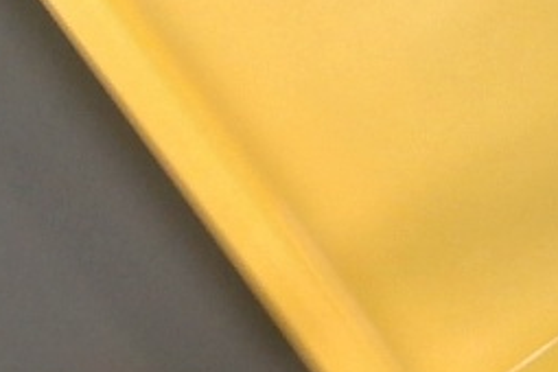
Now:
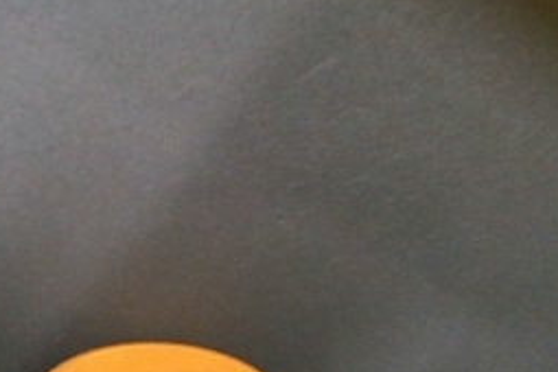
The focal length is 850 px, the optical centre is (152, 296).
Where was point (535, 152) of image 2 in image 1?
[24, 88]
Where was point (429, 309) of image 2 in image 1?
out of view
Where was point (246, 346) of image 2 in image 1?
out of view
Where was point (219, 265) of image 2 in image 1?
out of view
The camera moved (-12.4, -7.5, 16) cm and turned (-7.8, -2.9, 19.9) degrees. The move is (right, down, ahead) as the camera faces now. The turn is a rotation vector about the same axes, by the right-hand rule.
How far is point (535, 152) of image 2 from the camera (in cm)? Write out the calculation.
Match in image 1: (24, 88)
Lens distortion: small
Without the rotation = (24, 88) rotated by (7.8, 2.9, -19.9) degrees = (-23, 17)
Disparity in x = -23 − 535 = -558 px
Pixels from centre = -23 − 152 = -175 px
Depth = (focal length × move right − pixels from centre × move ahead) ÷ disparity = (850 × (-12.4) − (-175) × 16) ÷ (-558) = (-10540 − (-2800)) ÷ (-558) = -7740 ÷ (-558) = 13.9 cm
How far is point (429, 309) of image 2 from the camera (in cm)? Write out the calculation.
Match in image 1: out of view, so can't triangulate
Depth ≈ 14.7 cm
